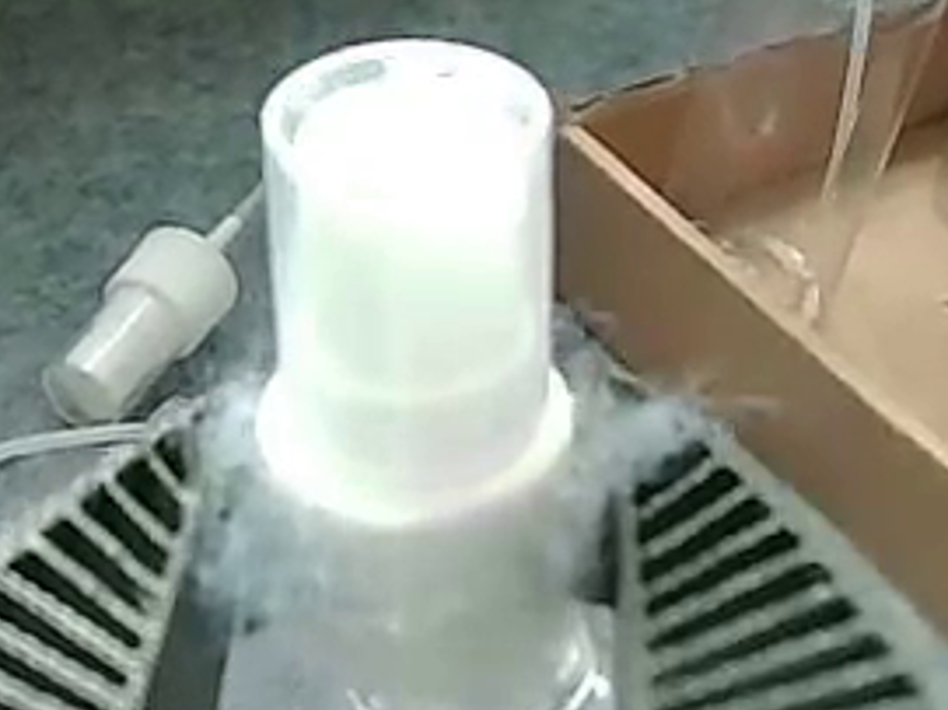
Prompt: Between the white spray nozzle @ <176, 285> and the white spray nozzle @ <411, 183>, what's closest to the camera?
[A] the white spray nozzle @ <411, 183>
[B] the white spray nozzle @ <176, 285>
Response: A

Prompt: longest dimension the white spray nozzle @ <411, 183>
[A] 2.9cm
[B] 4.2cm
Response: A

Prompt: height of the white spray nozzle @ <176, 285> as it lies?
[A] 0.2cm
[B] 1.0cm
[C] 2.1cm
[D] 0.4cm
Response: C

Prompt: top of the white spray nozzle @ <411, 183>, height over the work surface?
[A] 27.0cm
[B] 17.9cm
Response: B

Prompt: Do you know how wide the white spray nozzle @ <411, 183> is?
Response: 1.8cm

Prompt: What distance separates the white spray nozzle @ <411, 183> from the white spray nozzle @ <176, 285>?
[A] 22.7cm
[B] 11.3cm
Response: A

